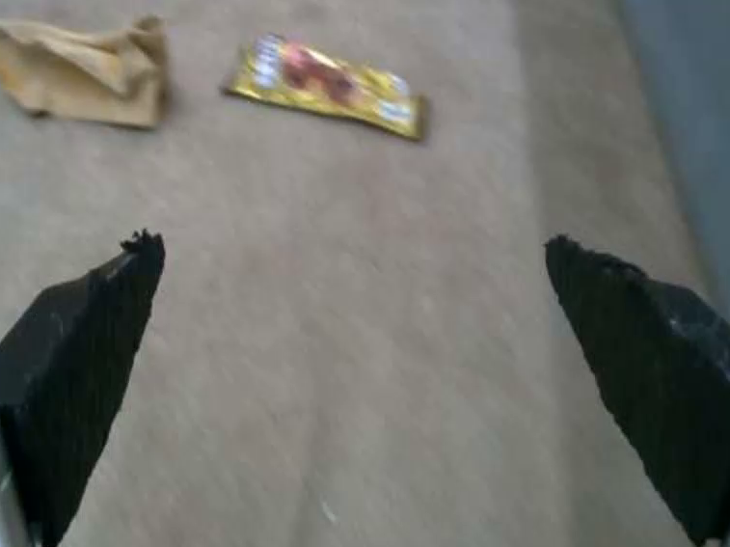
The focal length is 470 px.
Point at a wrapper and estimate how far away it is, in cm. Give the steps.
Location: (328, 89)
Endpoints: (239, 60), (422, 112)
Apparent size = sqrt((422 - 239)^2 + (112 - 60)^2) = 190 px
True size: about 19.6 cm
Depth = focal length * true size / apparent size = 470 * 19.6 / 190 = 48.5 cm
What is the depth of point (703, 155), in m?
0.38
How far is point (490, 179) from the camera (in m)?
0.42
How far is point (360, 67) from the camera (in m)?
0.49
